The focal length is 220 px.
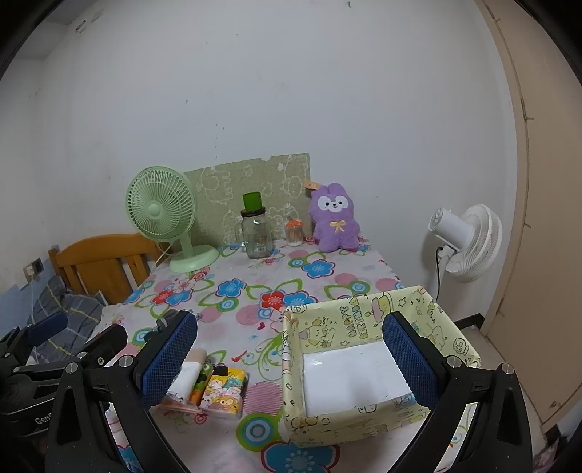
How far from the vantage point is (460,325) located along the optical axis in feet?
3.36

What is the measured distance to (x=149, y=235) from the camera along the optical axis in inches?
21.57

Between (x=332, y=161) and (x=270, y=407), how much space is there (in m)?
0.68

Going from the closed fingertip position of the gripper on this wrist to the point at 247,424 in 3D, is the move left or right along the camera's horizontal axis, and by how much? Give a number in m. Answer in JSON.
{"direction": "left", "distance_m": 0.052}

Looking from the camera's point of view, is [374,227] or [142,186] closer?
[142,186]

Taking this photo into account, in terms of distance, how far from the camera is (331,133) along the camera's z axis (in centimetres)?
64.2

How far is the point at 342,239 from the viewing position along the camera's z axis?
2.038 feet

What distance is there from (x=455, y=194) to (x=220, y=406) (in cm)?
98.9

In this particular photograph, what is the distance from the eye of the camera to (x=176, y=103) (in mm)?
581

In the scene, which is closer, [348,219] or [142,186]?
[142,186]

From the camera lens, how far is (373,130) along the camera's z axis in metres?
0.63

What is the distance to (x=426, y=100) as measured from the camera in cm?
56.6

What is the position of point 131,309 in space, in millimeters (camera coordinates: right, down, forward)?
(-400, 153, 453)

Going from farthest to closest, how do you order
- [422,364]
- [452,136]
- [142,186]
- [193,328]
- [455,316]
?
[455,316], [452,136], [142,186], [193,328], [422,364]

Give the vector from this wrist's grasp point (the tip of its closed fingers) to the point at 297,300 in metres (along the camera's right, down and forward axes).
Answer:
(0.014, 0.066, 0.317)

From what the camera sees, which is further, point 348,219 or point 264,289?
point 348,219

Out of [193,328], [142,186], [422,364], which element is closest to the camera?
[422,364]

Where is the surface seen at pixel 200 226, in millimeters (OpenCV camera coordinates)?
(-320, -84, 761)

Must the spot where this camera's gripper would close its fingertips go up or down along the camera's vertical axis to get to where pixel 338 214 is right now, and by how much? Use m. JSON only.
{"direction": "up", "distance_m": 0.138}

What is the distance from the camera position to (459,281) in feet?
1.98

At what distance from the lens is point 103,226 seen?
2.420ft

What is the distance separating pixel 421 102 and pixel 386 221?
1.571 feet

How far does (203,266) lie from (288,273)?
0.894 ft

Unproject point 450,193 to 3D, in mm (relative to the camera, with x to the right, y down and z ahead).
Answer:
(644, -222, 704)

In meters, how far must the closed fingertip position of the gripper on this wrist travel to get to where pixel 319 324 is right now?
0.16

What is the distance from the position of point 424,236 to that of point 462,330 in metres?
0.83

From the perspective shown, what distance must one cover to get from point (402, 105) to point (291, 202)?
53.9cm
